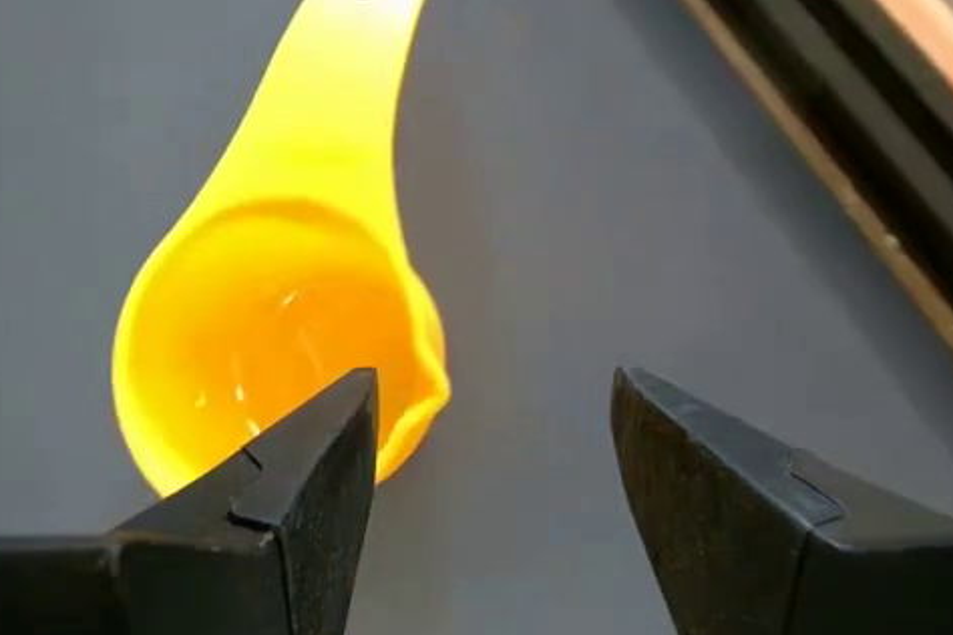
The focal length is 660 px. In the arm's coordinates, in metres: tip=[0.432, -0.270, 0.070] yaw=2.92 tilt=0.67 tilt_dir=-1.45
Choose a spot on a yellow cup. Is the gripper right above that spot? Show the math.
Yellow cup: pixel (282, 326)
Where the gripper would land: (548, 425)
Error right in the picture: about -0.060 m
Error up in the picture: about 0.023 m
Picture right, in the arm's axes = (cos(yaw), sin(yaw)) = (cos(2.92), sin(2.92)) = (-0.976, 0.220)
Picture up, in the arm's axes = (-sin(yaw), cos(yaw)) = (-0.220, -0.976)
Move = error right * picture right + error up * picture up = -0.060 * (-0.976, 0.220) + 0.023 * (-0.220, -0.976) = (0.053, -0.036) m
Goal = tip + move = (0.432, -0.270) + (0.053, -0.036) = (0.485, -0.306) m
Distance to move = sqrt(0.053^2 + (-0.036)^2) = 0.064 m
Lined up (within 0.02 m)? 0.064 >= 0.02, so no
